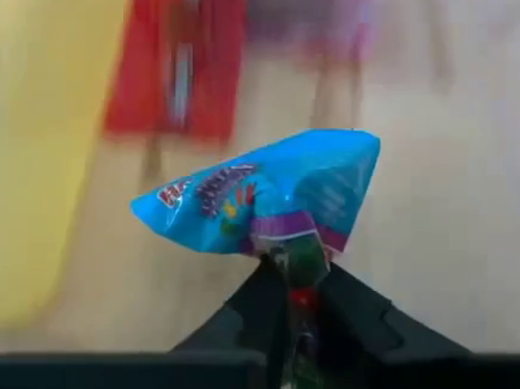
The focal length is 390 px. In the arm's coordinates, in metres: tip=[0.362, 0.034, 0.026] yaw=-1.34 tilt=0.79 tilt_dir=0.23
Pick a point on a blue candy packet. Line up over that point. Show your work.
Blue candy packet: at (264, 200)
Spot straight below the gripper: (296, 271)
Offset right in the picture ≈ -0.009 m
Offset up in the picture ≈ 0.011 m
Picture right, in the arm's axes = (cos(yaw), sin(yaw)) = (cos(-1.34), sin(-1.34)) = (0.229, -0.973)
Picture up, in the arm's axes = (-sin(yaw), cos(yaw)) = (0.973, 0.229)
Move = offset right * picture right + offset up * picture up = -0.009 * (0.229, -0.973) + 0.011 * (0.973, 0.229) = (0.009, 0.011) m
Goal = tip + move = (0.362, 0.034) + (0.009, 0.011) = (0.371, 0.045) m
Distance to move = sqrt(0.009^2 + 0.011^2) = 0.014 m
Lined up before the move (within 0.02 m)? 0.014 < 0.02, so yes
